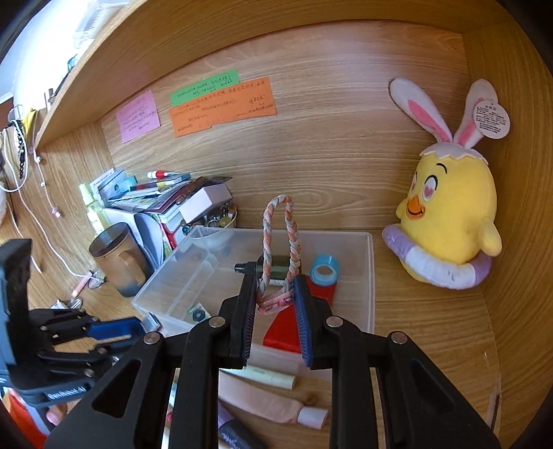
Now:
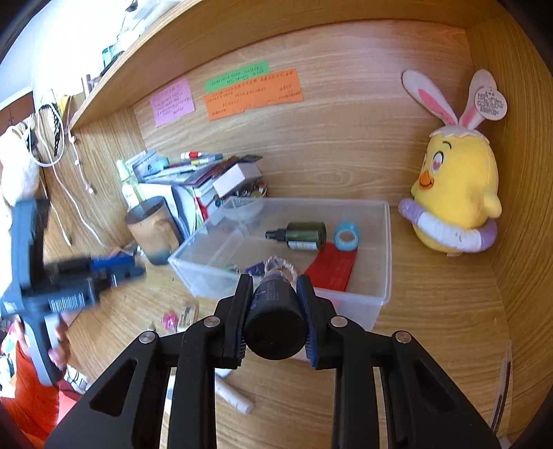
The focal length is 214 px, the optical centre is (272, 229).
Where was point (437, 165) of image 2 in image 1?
[430, 191]
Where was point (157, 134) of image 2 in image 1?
[124, 151]
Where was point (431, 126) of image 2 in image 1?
[420, 141]
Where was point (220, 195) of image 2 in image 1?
[187, 221]
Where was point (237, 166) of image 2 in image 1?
[203, 190]
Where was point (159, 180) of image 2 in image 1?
[123, 205]
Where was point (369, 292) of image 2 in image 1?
hidden
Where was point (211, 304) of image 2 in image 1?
hidden
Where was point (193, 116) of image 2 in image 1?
[159, 131]
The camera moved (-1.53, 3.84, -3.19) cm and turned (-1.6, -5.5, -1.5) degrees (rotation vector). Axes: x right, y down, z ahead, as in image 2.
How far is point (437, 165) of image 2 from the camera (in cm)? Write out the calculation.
In image 1: (430, 191)
Lens distortion: too large to triangulate
Depth by eye ~ 20.0 cm
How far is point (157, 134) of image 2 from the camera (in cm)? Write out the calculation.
In image 1: (124, 151)
Lens distortion: too large to triangulate
Depth by eye ~ 48.1 cm
